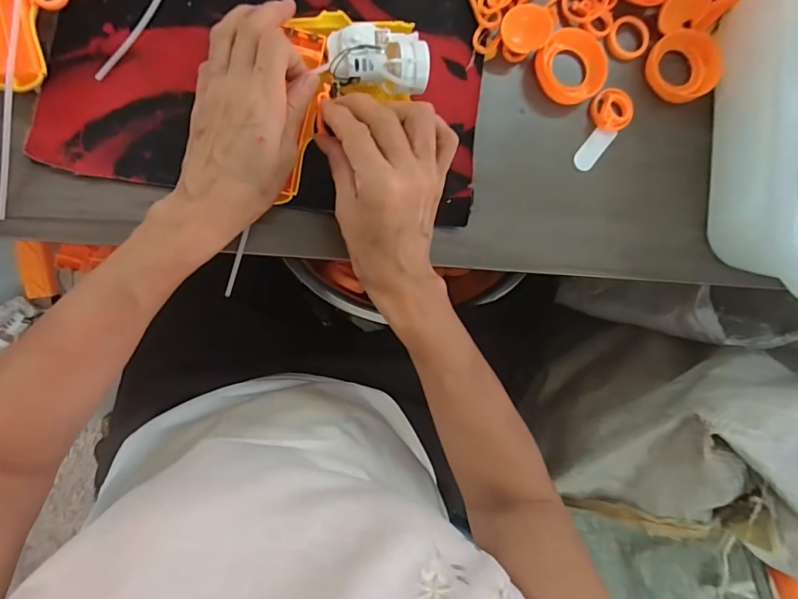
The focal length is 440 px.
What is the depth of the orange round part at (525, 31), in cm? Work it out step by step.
Edge pixels: (500, 28), (555, 28)
Physical span ≈ 4.4 cm
Span in pixels = 555 − 500 = 55 px
Depth = focal length × physical span / span in pixels = 440 × 4.4 / 55 = 35.2 cm
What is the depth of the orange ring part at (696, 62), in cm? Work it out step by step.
Edge pixels: (644, 66), (721, 66)
Physical span ≈ 6.5 cm
Span in pixels = 721 − 644 = 77 px
Depth = focal length × physical span / span in pixels = 440 × 6.5 / 77 = 37.1 cm
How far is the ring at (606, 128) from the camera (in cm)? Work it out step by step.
Edge pixels: (629, 95), (573, 163)
Physical span ≈ 7.2 cm
Span in pixels = √((629 − 573)² + (163 − 95)²) = 88 px
Depth = focal length × physical span / span in pixels = 440 × 7.2 / 88 = 36.0 cm
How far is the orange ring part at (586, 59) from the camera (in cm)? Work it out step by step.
Edge pixels: (570, 27), (570, 106)
Physical span ≈ 6.3 cm
Span in pixels = 106 − 27 = 79 px
Depth = focal length × physical span / span in pixels = 440 × 6.3 / 79 = 35.1 cm
